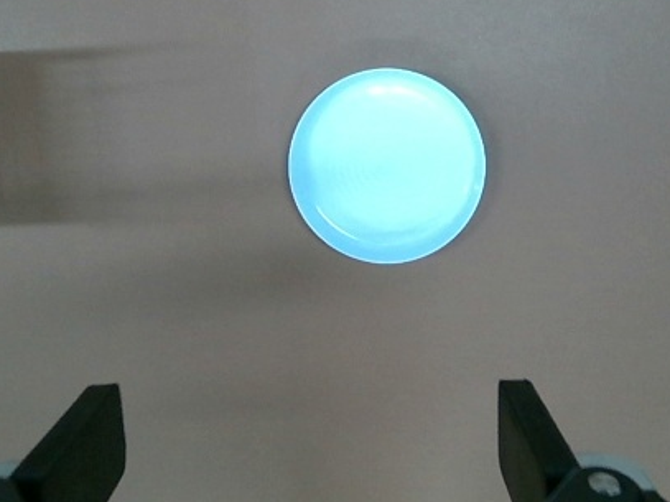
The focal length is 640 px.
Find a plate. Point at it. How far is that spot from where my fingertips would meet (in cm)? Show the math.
Where the fingertips would meet: pixel (311, 394), depth ~ 16.4 cm
Plate: pixel (387, 165), depth ~ 61.1 cm
Forward = object depth - fingertip depth = 61.1 - 16.4 = 44.7 cm
Right of the fingertips ~ 4.4 cm
Down from the fingertips ~ -5.7 cm
Distance = sqrt(forward**2 + right**2 + down**2) = sqrt(44.7**2 + 4.4**2 + (-5.7)**2) = 45.3 cm
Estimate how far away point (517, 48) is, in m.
0.59
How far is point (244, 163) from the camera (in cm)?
62.2
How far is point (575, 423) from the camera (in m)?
0.63
